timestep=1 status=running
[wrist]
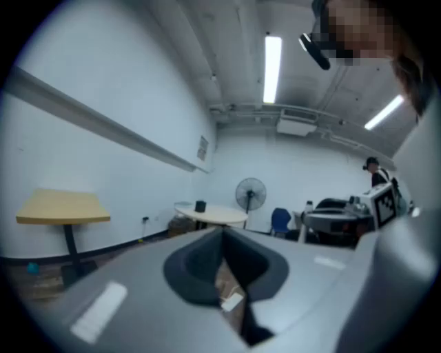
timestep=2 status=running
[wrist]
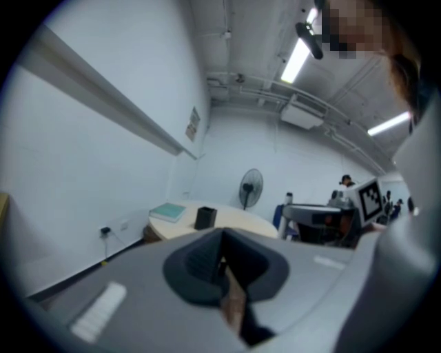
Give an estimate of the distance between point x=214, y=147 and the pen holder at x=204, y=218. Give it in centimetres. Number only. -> 202
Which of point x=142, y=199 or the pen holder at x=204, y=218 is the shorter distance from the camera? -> pen holder at x=204, y=218
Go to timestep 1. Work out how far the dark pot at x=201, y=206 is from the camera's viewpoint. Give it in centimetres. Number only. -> 108
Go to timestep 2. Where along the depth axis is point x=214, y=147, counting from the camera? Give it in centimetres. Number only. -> 233
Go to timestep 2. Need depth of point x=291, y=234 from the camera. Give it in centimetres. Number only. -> 138
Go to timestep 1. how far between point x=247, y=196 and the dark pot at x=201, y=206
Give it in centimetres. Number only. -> 163
